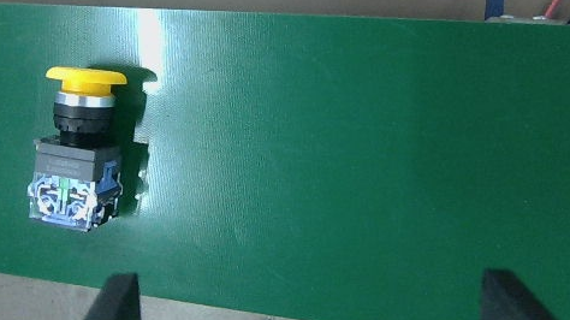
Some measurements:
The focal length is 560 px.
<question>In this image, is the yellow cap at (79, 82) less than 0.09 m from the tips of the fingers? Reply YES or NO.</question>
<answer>NO</answer>
